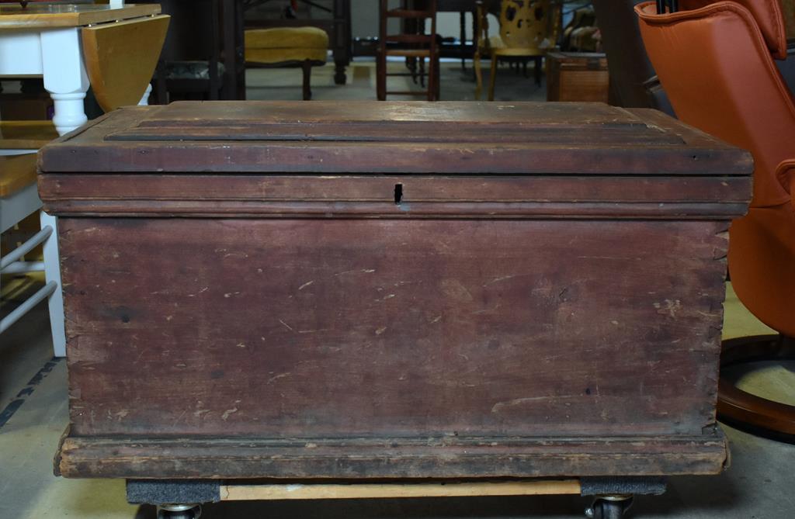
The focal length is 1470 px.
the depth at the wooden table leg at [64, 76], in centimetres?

304.9

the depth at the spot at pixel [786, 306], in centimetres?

279.1

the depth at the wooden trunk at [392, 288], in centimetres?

239.5

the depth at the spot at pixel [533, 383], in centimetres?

243.5

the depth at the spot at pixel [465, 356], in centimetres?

242.3

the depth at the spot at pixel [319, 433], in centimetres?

244.6

